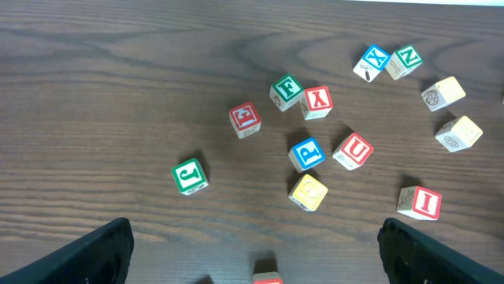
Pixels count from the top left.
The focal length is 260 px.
With only leftward moves allowed in the camera's view, which of the block at (459, 134) or the green-edged cube at (191, 181) should be moved to close the gap between them?
[A] the block [B] the green-edged cube

[A]

Would pushing the green-edged cube at (191, 181) to the left, as seen from the camera, move it toward the block at (459, 134)?
[A] no [B] yes

[A]

